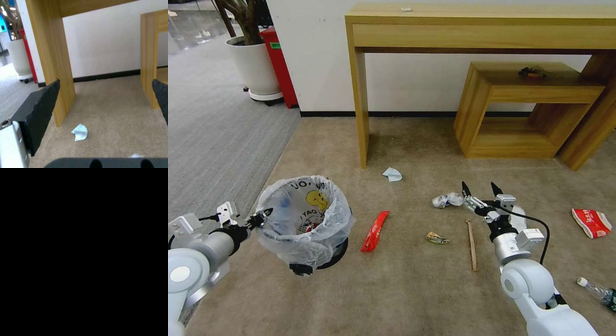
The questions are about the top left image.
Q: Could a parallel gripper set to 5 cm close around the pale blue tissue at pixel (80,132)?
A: No.
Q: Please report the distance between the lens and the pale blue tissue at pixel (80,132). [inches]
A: 28.0 in.
